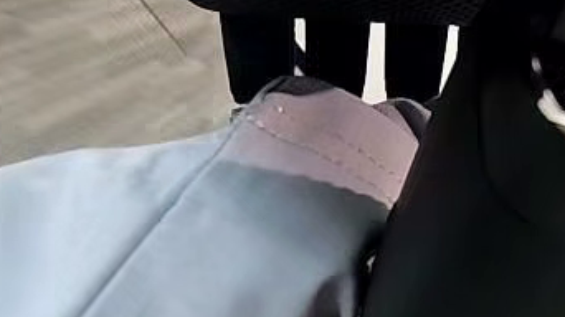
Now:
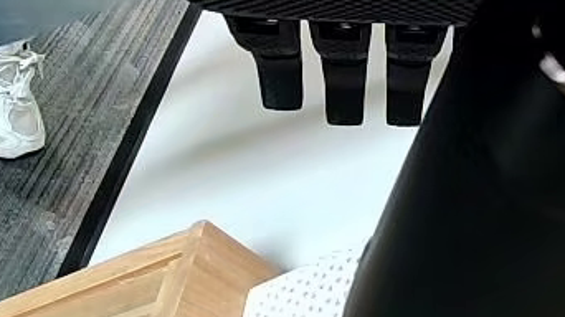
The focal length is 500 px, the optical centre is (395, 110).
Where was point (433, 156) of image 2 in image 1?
on the gripper
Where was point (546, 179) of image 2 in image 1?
on the gripper
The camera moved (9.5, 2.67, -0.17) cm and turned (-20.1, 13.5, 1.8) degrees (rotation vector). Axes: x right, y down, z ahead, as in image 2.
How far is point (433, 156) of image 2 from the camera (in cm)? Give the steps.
In image 1: it moves with the camera, so can't triangulate
Depth by eye: about 7.0 cm
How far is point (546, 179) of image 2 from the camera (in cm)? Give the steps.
In image 1: it moves with the camera, so can't triangulate
Depth by eye: about 6.2 cm
